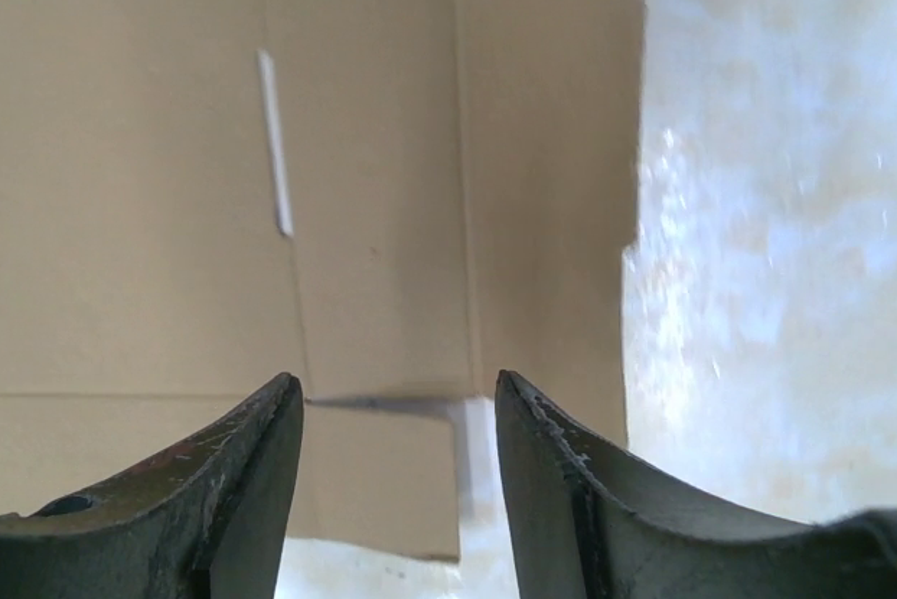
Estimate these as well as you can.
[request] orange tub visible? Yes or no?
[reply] No
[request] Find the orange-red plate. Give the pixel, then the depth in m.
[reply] No orange-red plate in view
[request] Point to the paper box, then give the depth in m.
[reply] (120, 178), 0.221 m
